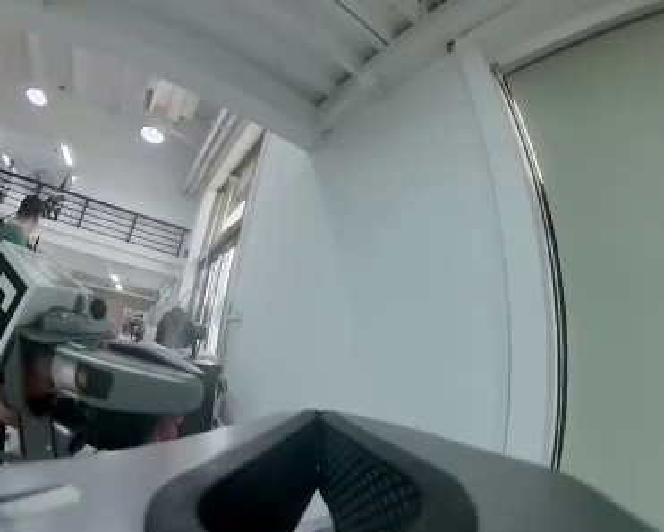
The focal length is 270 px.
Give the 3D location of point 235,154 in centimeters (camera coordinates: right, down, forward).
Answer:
(-199.0, -232.5, 521.0)

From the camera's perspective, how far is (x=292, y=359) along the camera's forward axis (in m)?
1.373

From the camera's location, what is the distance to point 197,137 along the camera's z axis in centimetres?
578.6

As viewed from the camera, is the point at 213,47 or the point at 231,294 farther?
the point at 231,294

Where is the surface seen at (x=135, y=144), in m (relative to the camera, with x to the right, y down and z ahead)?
(-5.159, -3.280, 5.827)

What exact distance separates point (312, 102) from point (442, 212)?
4.521 feet

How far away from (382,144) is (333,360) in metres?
1.090

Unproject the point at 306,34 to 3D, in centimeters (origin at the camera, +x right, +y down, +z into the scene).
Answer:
(-13.0, -131.5, 126.9)

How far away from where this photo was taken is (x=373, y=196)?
1260 mm

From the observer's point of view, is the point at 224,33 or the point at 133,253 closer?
the point at 224,33

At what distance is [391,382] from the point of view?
0.884 metres

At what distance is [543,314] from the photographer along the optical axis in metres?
0.573

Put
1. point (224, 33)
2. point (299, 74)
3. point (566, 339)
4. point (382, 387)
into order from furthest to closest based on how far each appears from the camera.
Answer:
point (299, 74) → point (224, 33) → point (382, 387) → point (566, 339)

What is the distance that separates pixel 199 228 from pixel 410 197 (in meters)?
5.992

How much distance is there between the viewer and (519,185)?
706 mm

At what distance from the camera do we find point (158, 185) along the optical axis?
246.52 inches

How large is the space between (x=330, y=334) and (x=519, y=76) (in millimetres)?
1510

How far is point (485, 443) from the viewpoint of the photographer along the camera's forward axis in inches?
23.09

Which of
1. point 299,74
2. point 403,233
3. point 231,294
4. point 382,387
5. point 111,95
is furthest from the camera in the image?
point 111,95

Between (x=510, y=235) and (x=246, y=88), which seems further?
(x=246, y=88)

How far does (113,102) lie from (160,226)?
3.386 meters

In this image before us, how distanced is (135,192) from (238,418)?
6785mm

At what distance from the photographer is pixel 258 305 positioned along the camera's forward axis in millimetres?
1881
